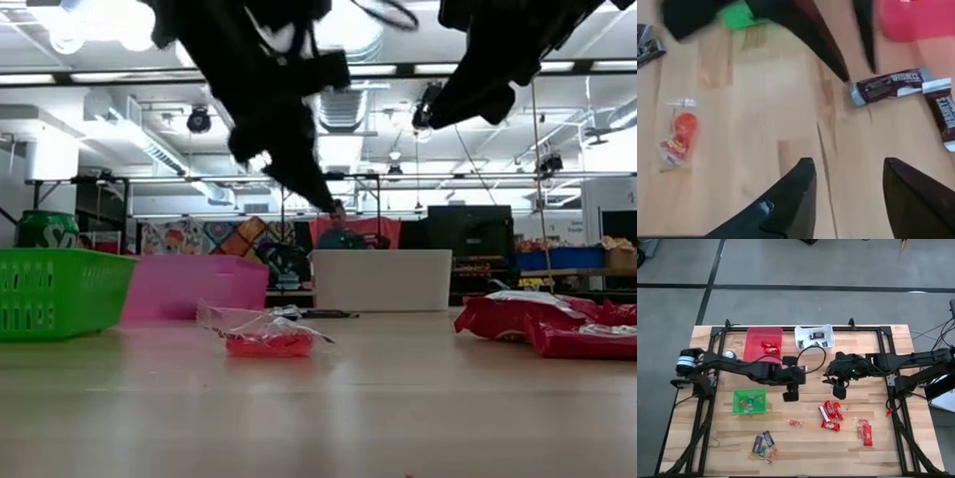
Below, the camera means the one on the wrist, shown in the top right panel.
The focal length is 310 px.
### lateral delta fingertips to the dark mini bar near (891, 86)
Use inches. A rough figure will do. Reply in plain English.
Close to 2 in right.

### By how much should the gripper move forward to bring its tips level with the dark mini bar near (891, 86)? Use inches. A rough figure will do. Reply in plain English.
That'd be 9 in.

